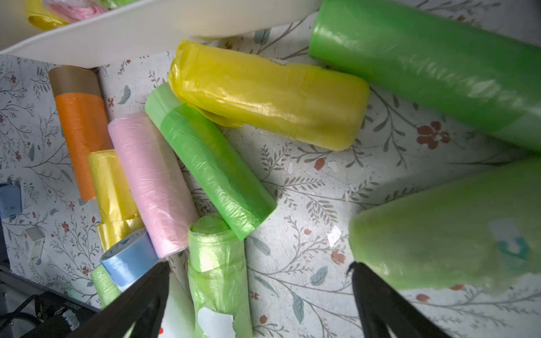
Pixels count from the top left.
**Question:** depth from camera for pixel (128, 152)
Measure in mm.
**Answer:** 179

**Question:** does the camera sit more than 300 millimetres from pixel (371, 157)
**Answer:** no

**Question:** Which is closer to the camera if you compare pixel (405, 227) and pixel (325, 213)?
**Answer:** pixel (405, 227)

